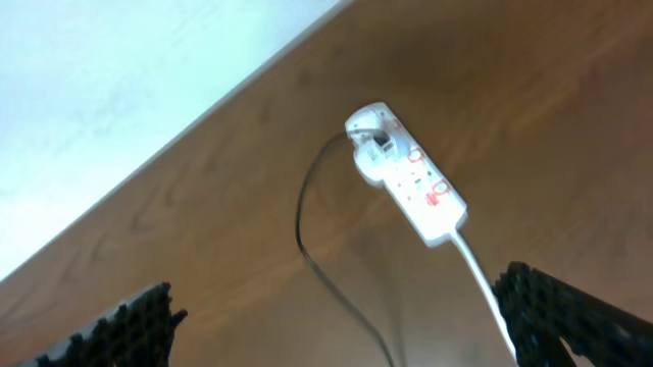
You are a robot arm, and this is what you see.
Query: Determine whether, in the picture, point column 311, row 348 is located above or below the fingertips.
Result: Below.
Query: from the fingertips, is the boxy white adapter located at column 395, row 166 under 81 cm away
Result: Yep.
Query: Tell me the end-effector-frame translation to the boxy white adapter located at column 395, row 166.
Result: 9.3 cm to the right, 9.4 cm down and 34.0 cm forward.
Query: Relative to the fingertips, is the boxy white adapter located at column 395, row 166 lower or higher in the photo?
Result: Higher.
